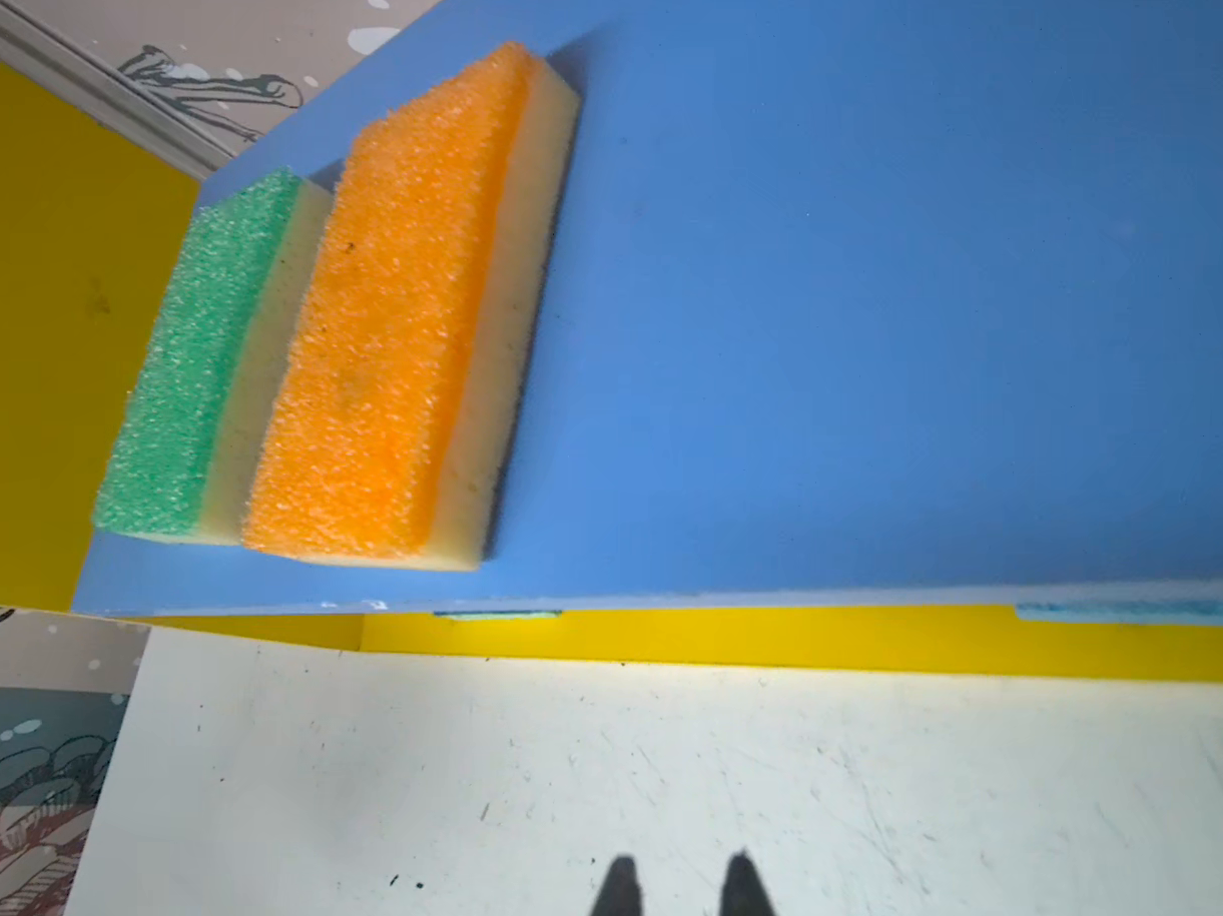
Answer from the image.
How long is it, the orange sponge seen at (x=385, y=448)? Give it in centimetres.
11.6
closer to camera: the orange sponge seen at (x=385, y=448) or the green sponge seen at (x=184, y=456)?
orange sponge
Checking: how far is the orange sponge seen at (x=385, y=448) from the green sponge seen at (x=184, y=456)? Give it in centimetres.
10.4
